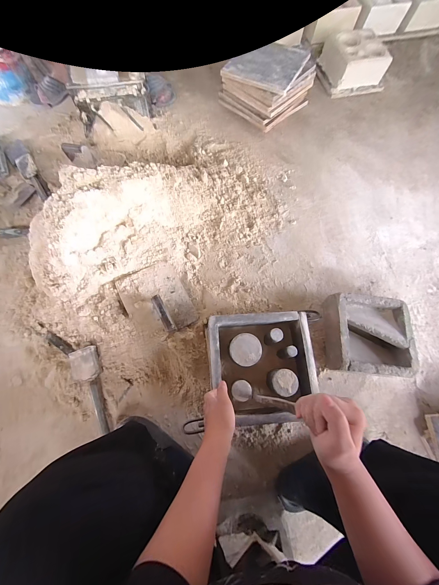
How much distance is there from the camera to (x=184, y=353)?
2.057ft

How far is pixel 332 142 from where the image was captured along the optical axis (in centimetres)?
85.0

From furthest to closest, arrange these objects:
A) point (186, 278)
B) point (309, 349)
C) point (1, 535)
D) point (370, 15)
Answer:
1. point (370, 15)
2. point (186, 278)
3. point (309, 349)
4. point (1, 535)

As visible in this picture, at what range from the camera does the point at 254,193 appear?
80.4cm

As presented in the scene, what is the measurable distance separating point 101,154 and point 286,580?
1052 mm

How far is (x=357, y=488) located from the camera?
0.868 feet

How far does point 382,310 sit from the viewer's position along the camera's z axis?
2.120ft

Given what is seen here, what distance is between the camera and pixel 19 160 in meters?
0.782

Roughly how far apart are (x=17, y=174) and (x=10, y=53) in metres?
0.418

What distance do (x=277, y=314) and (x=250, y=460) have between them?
371mm

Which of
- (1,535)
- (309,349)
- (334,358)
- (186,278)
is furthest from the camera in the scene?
(186,278)

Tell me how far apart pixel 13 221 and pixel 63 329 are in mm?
443

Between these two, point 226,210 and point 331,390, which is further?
point 226,210

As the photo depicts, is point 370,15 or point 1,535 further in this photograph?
point 370,15

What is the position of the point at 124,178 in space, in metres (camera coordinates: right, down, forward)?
(-0.232, -0.277, 0.572)

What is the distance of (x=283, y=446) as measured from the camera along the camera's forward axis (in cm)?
59.9

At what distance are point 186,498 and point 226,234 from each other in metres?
0.646

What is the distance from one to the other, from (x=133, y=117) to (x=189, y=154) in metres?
0.210

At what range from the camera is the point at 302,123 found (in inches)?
34.23

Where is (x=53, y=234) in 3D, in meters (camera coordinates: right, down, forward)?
(-0.384, -0.135, 0.545)

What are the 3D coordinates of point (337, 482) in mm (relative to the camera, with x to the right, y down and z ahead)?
(140, 225, 279)

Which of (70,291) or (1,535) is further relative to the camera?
(70,291)

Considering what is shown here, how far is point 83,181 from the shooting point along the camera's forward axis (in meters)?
0.560
